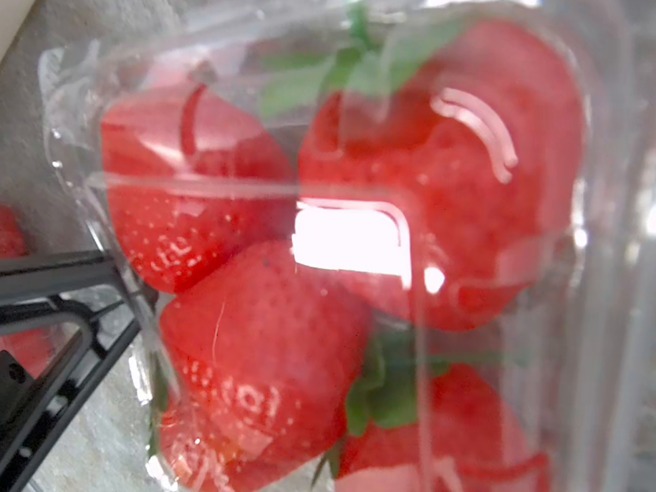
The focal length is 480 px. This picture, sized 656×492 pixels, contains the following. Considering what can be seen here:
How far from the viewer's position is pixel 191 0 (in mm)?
127

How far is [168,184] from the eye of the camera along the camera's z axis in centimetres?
8.9

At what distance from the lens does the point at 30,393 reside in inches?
4.51

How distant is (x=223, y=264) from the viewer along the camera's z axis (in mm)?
89

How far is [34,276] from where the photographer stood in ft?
0.335

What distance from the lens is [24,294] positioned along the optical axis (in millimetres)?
100

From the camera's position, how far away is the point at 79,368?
115mm
